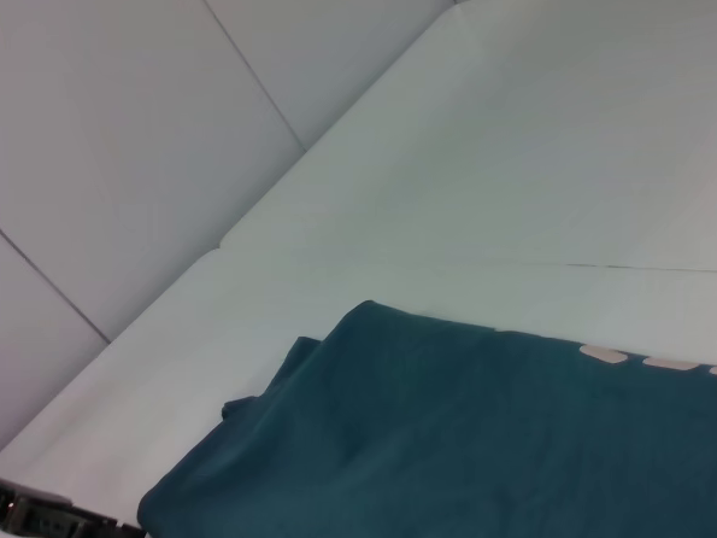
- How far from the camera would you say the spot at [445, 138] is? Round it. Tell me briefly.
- Depth: 83 cm.
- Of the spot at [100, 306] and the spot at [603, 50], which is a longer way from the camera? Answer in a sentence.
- My answer is the spot at [100, 306].
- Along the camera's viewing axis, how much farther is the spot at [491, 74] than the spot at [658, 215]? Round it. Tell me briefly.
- Estimated 38 cm.
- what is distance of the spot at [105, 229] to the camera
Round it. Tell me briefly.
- Looks like 93 cm.
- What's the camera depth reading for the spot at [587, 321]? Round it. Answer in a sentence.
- It's about 47 cm away.
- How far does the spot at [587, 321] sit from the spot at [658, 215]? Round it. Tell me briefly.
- Roughly 10 cm.
